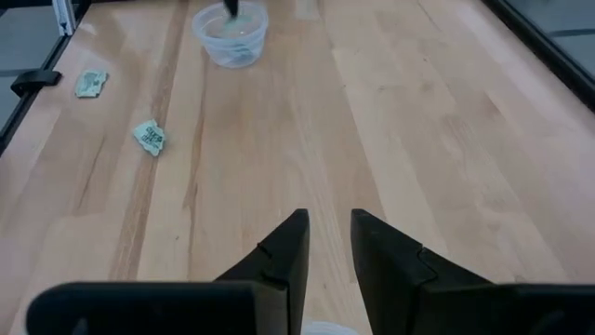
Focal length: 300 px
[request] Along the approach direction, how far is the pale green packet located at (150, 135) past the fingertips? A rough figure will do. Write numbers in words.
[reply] twenty-five centimetres
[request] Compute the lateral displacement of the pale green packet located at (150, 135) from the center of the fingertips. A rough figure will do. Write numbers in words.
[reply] nineteen centimetres to the left
